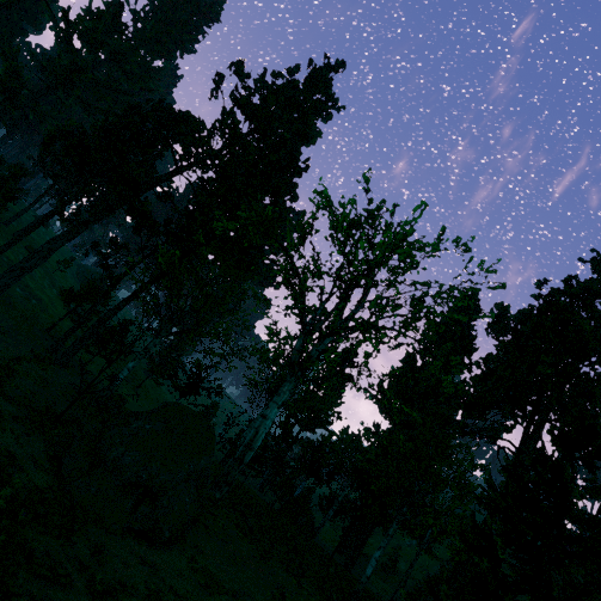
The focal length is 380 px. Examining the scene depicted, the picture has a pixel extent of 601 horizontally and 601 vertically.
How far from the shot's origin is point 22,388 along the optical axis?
2169 cm

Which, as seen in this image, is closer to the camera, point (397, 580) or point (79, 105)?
point (397, 580)

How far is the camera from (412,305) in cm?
2841

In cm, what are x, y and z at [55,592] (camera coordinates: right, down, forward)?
(-550, 664, 861)

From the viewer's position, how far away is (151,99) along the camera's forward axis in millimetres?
40429

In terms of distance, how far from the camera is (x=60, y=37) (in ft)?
224

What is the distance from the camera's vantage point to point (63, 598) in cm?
866

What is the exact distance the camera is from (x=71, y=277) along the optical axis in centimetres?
7096

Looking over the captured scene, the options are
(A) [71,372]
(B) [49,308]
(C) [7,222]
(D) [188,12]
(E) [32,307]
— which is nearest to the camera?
(A) [71,372]

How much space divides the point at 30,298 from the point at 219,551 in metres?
37.9

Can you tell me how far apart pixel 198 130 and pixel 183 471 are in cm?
3464

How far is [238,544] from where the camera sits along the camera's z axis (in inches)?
689

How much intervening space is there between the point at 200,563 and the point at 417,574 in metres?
47.9

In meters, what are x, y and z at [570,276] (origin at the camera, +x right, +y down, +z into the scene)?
(18.20, -1.49, 24.77)

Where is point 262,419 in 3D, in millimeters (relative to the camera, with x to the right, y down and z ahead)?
(-2158, 7173, 22380)

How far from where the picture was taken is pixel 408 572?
22004mm

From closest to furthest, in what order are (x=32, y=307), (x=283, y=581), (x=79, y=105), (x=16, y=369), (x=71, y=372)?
(x=283, y=581)
(x=16, y=369)
(x=71, y=372)
(x=32, y=307)
(x=79, y=105)

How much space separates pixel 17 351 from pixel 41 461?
1716 centimetres

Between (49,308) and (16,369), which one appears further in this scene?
(49,308)

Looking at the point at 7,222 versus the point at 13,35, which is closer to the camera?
the point at 7,222

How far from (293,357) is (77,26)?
240 feet

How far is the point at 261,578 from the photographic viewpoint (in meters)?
16.1

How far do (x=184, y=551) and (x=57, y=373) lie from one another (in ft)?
63.3
